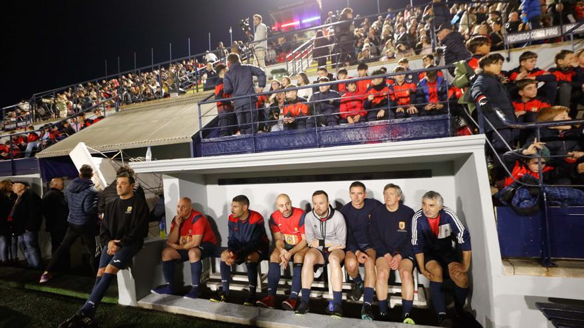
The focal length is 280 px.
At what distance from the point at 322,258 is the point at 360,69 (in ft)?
12.9

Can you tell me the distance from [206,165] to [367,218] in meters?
2.74

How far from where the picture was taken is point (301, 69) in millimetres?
10031

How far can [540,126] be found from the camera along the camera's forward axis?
3004 millimetres

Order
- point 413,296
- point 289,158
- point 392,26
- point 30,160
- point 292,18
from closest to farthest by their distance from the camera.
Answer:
point 413,296 < point 289,158 < point 30,160 < point 392,26 < point 292,18

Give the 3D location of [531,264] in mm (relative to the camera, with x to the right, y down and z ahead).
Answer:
(2543, 1065, 2977)

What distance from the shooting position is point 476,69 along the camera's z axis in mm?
4270

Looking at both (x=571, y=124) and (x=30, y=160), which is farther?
(x=30, y=160)

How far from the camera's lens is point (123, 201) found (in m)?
4.29

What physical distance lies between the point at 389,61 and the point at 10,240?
11.2m

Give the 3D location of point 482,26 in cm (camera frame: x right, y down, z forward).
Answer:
(416, -302, 612)

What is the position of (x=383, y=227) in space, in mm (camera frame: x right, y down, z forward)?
(1346, 933, 4102)

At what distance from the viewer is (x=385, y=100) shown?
5.04 metres

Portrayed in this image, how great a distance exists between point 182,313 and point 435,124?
4791mm

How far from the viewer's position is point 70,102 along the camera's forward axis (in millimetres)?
15125

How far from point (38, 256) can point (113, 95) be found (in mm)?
10252

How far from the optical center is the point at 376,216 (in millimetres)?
4203

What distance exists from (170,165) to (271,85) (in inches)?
118

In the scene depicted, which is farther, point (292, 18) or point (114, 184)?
point (292, 18)

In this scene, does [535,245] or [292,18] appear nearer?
[535,245]

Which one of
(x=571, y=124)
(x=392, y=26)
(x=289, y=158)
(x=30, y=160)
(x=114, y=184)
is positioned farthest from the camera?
(x=392, y=26)

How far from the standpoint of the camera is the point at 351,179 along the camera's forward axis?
5043 mm

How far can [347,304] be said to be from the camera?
423 centimetres
